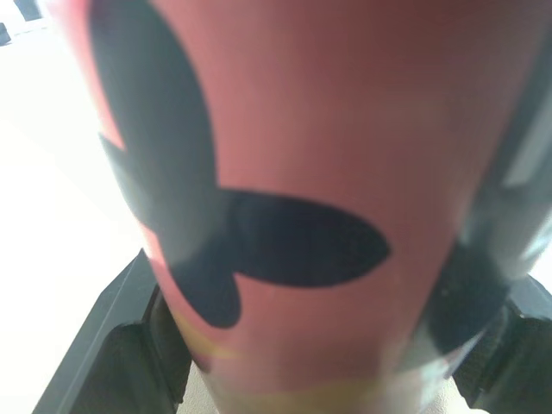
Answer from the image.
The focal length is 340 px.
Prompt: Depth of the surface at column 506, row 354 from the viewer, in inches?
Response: 2.5 inches.

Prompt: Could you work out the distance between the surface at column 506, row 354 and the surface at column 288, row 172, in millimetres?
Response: 54 millimetres.

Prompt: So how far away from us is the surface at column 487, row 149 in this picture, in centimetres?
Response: 5.2 centimetres.

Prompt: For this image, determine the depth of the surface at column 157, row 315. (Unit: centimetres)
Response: 6.3 centimetres.

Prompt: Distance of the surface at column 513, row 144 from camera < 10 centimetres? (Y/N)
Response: Y.

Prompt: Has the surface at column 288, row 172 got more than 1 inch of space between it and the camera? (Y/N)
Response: Y.

